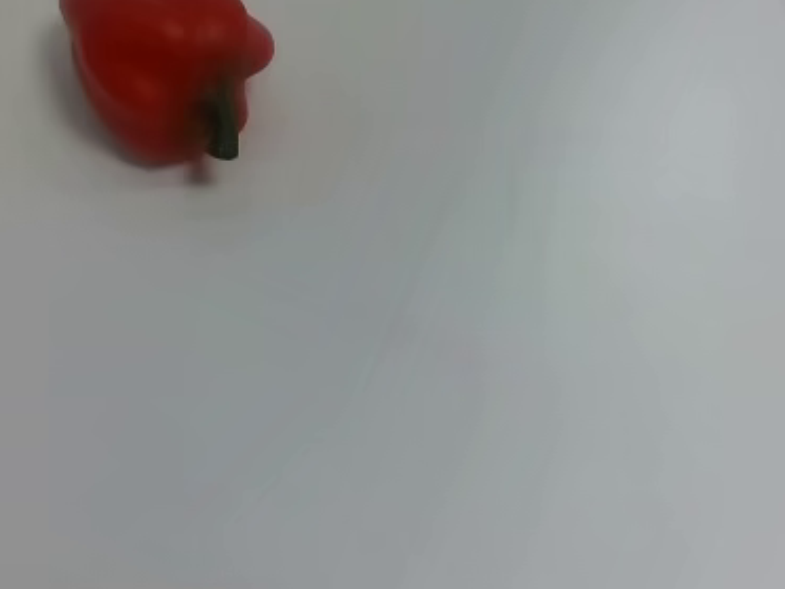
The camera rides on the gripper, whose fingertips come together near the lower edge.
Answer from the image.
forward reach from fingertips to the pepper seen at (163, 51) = 0.291 m.
